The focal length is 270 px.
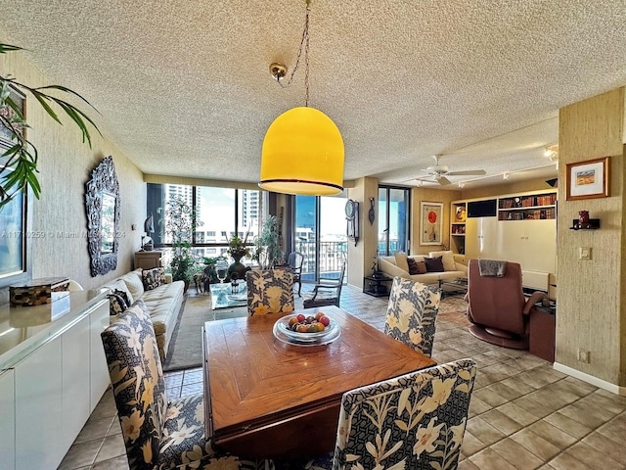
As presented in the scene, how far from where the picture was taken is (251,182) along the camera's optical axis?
6.49m

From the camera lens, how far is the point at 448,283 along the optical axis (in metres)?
6.06

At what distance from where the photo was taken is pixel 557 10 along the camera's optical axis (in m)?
1.42

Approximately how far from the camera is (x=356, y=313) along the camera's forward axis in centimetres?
443

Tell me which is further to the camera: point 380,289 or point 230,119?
point 380,289

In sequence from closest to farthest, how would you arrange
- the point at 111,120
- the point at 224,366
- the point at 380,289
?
the point at 224,366 < the point at 111,120 < the point at 380,289

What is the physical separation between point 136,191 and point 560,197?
243 inches

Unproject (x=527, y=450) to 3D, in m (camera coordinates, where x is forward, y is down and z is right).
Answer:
(1.67, 1.34, 1.33)

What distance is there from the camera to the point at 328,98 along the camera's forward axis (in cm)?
239

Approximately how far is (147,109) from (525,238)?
6982mm

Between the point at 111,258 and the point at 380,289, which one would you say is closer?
the point at 111,258

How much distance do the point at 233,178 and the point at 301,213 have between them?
1945 mm

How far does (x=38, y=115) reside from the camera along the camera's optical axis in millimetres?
1993

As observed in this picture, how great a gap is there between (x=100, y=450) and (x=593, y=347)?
12.7ft

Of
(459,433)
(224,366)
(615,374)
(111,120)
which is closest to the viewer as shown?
(459,433)

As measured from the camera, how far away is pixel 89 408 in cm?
184

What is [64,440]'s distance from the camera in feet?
4.89

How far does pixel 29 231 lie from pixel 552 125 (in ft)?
16.0

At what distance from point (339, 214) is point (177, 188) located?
4003 millimetres

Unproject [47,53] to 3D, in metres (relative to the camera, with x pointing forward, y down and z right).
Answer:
(1.82, -1.22, -1.78)

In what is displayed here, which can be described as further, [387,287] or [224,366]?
[387,287]

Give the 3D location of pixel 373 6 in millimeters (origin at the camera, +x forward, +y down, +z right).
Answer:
(1400, -1184, 312)

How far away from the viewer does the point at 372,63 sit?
1.88 m
